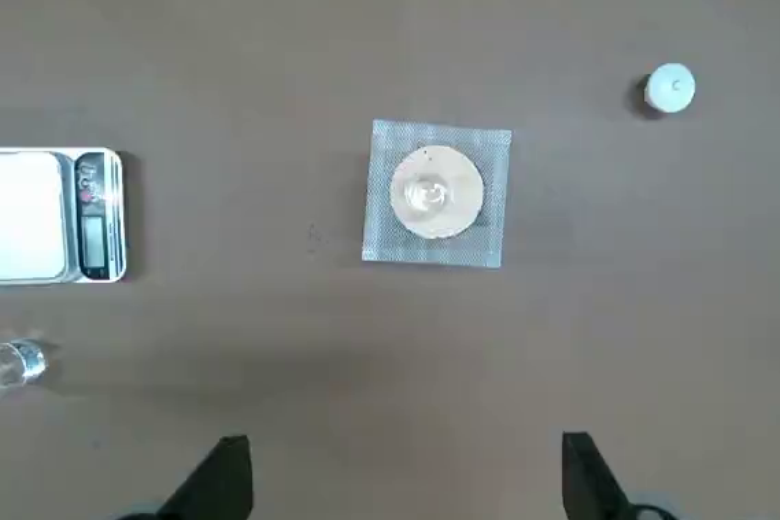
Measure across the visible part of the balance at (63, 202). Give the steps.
Physical size: about 14.5 cm
Opposite edges: (63, 148), (63, 281)
Size in pixels = 281 - 148 = 133 px
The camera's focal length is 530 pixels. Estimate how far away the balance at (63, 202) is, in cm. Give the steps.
Distance = focal length * physical size / size in pixels = 530 * 14.5 / 133 = 57.8 cm
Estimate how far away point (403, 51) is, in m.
0.592
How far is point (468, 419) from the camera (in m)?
0.623
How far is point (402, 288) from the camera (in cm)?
61.1
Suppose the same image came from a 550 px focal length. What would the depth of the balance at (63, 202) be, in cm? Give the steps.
Distance = focal length * physical size / size in pixels = 550 * 14.5 / 133 = 60.0 cm
